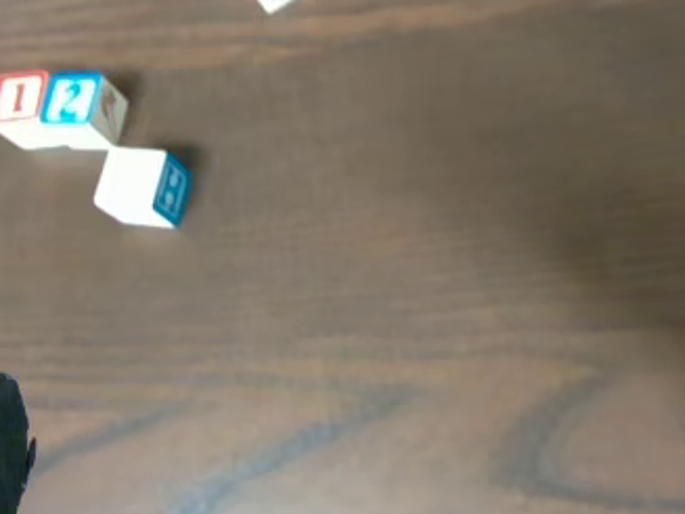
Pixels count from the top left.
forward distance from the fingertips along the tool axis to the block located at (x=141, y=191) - 215 millimetres
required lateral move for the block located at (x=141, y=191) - left
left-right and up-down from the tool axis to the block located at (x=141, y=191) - left 98 millimetres, down 68 millimetres
